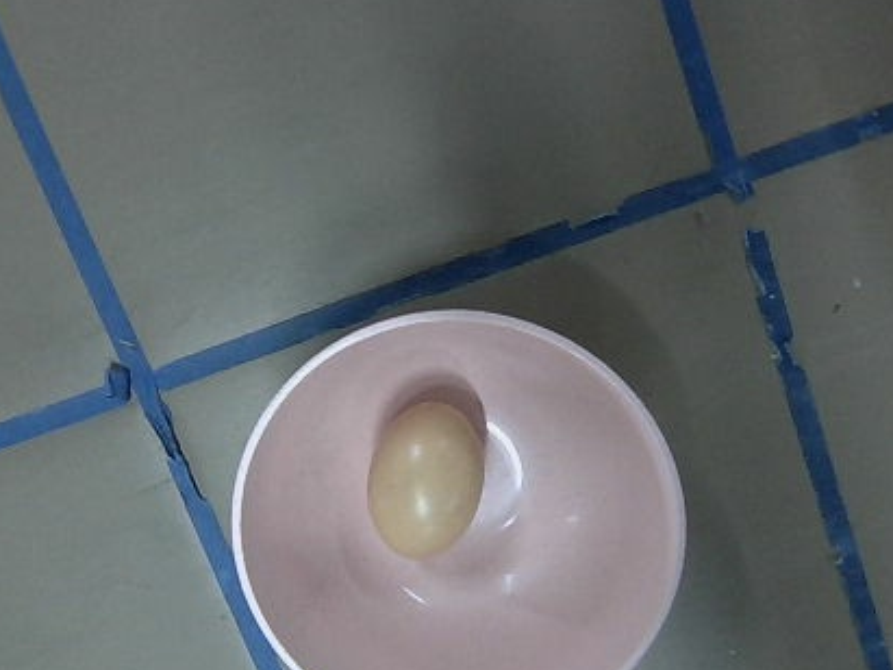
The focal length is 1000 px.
Prompt: Vertical direction only, in the image: which way is the egg from the pink bowl @ 483,642, up or down?
Response: up

Prompt: Is the egg too wide for the fingers, given they open to 20 millimeters?
Response: yes

